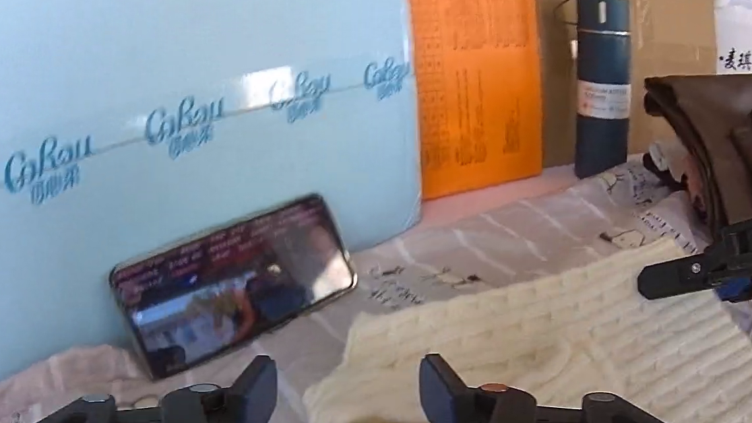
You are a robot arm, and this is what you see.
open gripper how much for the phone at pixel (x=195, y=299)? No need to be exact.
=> I'd put it at 7 centimetres.
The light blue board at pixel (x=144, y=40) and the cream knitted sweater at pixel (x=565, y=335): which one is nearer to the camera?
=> That would be the cream knitted sweater.
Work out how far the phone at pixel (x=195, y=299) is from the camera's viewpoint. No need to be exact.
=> Its depth is about 29 centimetres.
